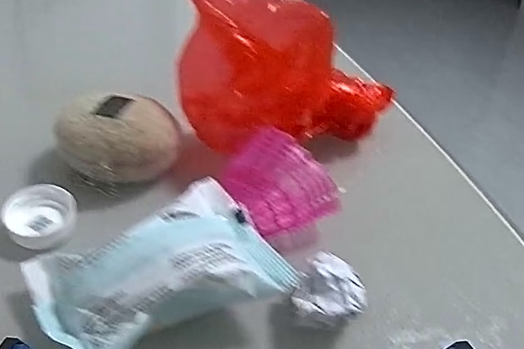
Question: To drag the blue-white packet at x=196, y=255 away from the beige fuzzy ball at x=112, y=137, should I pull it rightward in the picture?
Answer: yes

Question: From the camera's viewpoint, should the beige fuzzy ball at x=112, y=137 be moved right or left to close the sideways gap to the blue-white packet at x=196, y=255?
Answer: right

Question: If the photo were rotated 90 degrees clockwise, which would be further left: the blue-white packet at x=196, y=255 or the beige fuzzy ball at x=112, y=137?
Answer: the blue-white packet

